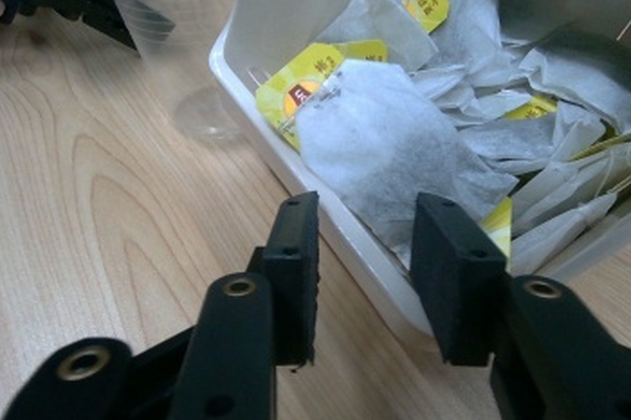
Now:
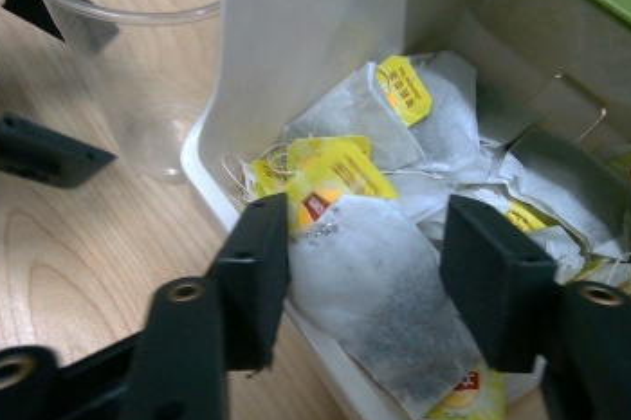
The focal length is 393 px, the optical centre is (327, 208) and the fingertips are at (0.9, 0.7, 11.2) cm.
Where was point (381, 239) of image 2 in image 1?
[384, 102]
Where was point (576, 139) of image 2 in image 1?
[615, 37]
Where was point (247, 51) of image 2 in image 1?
out of view
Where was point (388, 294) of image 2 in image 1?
[390, 155]
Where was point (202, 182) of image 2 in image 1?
[229, 80]
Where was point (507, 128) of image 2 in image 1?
[535, 30]
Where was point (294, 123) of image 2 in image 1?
[317, 39]
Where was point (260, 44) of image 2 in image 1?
out of view
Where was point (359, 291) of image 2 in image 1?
[361, 151]
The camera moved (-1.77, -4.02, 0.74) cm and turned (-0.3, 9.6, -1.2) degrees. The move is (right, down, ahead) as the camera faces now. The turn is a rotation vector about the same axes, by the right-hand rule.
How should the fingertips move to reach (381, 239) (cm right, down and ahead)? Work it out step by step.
In image 1: (384, 102)
Lens distortion: small
Corrected for the turn = (384, 102) rotated by (0.3, -9.6, 1.2) degrees = (320, 101)
Parallax in y = 101 − 239 = -138 px
Pixels from centre = 101 − 208 = -107 px
Depth = (focal length × move down − pixels from centre × move ahead) / parallax = (393 × (-4.02) − (-107) × 0.74) / (-138) = (-1579.86 − (-79.18)) / (-138) = -1500.68 / (-138) = 10.9 cm
Right of the camera = (x − centre x) × depth / focal length = (381 − 327) × 10.9 / 393 = 1.5 cm
Down from the camera = (y − centre y) × depth / focal length = (239 − 208) × 10.9 / 393 = 0.9 cm
From the fingertips = (right, down, depth) − fingertips = (1.5, 0.9, 10.9) − (0.9, 0.7, 11.2) = (0.6, 0.2, -0.3) cm
Between the fingers? yes
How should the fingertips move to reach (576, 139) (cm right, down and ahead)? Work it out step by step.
In image 1: (615, 37)
Lens distortion: small
Corrected for the turn = (615, 37) rotated by (0.3, -9.6, 1.2) degrees = (528, 56)
Parallax in y = 56 − 139 = -83 px
Pixels from centre = 56 − 208 = -152 px
Depth = (focal length × move down − pixels from centre × move ahead) / parallax = (393 × (-4.02) − (-152) × 0.74) / (-83) = (-1579.86 − (-112.48)) / (-83) = -1467.38 / (-83) = 17.7 cm
Right of the camera = (x − centre x) × depth / focal length = (576 − 327) × 17.7 / 393 = 11.2 cm
Down from the camera = (y − centre y) × depth / focal length = (139 − 208) × 17.7 / 393 = -3.1 cm
From the fingertips = (right, down, depth) − fingertips = (11.2, -3.1, 17.7) − (0.9, 0.7, 11.2) = (10.3, -3.8, 6.5) cm
Between the fingers? no
